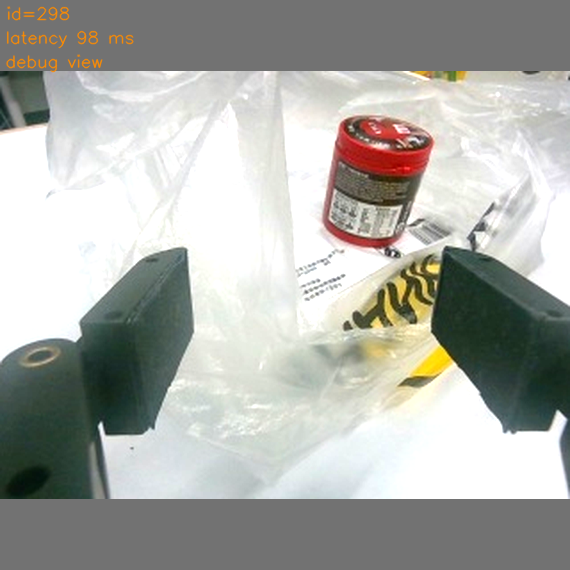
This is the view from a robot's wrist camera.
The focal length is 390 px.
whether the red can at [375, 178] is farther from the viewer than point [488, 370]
Yes.
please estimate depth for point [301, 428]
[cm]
17 cm.
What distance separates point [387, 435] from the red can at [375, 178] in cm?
15 cm.
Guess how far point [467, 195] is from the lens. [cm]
31 cm.
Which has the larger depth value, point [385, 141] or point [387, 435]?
Point [385, 141].
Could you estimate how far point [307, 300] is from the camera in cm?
24 cm.
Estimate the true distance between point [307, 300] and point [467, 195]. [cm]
17 cm.
